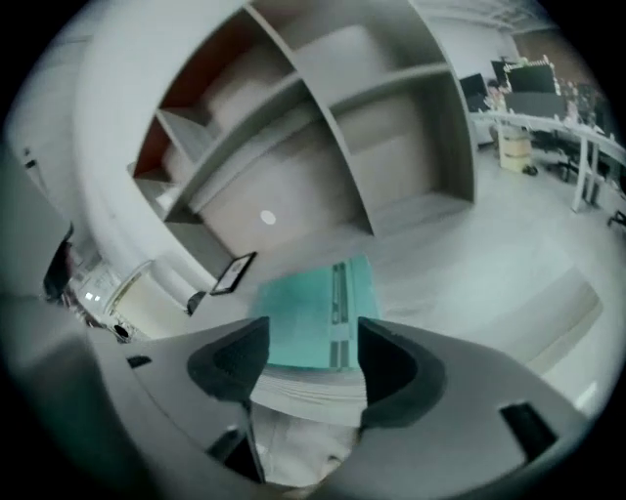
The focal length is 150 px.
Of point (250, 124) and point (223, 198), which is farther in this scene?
point (223, 198)

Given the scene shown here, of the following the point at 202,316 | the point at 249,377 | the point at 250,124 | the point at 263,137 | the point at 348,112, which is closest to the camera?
the point at 249,377

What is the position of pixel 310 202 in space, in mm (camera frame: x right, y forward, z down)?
(-7, 438, -138)

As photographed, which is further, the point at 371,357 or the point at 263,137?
the point at 263,137

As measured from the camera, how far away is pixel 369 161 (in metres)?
0.342

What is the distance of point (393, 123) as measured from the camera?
0.271 meters

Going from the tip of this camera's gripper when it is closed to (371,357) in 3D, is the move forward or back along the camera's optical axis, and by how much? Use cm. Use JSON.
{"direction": "back", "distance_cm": 3.5}

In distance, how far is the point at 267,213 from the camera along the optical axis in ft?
1.569

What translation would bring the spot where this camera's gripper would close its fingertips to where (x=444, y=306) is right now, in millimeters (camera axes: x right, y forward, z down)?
(182, 44, 25)

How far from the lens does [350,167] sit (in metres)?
0.244

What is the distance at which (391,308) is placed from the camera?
0.192m

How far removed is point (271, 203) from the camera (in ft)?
1.492

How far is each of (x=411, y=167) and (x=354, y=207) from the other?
198mm

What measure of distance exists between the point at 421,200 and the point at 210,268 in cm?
77.3

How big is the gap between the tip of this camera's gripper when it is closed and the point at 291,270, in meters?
0.283

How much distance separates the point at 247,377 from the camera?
62 millimetres

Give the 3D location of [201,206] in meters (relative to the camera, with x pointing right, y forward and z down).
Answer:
(-0.431, 0.487, -0.161)

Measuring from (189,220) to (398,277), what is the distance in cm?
71.4

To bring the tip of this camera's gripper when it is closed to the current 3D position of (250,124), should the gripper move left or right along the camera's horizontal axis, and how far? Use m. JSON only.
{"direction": "left", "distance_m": 0.119}

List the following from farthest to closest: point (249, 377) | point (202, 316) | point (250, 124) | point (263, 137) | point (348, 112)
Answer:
point (202, 316) > point (263, 137) > point (348, 112) > point (250, 124) > point (249, 377)

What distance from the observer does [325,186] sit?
0.399 m

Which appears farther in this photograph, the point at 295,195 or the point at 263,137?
the point at 295,195

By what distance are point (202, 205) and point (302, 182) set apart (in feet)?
1.325

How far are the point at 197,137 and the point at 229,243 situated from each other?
42.2cm

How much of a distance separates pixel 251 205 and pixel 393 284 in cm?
46.4

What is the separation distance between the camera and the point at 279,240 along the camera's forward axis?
21.47 inches

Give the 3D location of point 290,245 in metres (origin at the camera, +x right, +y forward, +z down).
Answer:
(-0.078, 0.506, -0.008)
